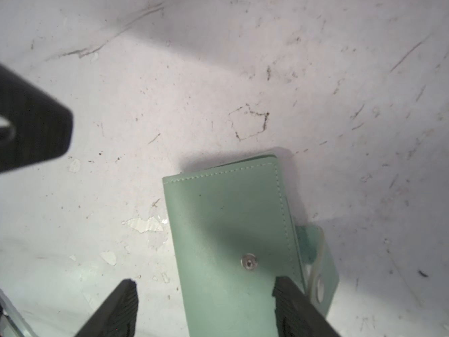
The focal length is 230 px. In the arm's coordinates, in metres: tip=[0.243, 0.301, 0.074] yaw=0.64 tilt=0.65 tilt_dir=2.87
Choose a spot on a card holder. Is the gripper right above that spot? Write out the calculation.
Card holder: at (226, 230)
Spot straight below the gripper: (228, 263)
Offset right in the picture ≈ -0.002 m
Offset up in the picture ≈ 0.016 m
Picture right, in the arm's axes = (cos(yaw), sin(yaw)) = (cos(0.64), sin(0.64)) = (0.802, 0.597)
Picture up, in the arm's axes = (-sin(yaw), cos(yaw)) = (-0.597, 0.802)
Move = offset right · picture right + offset up · picture up = -0.002 · (0.802, 0.597) + 0.016 · (-0.597, 0.802) = (-0.011, 0.012) m
Target = tip + move = (0.243, 0.301) + (-0.011, 0.012) = (0.232, 0.313) m
Length of the move = √((-0.011)² + 0.012²) = 0.016 m
Lined up (within 0.02 m)? 0.016 < 0.02, so yes
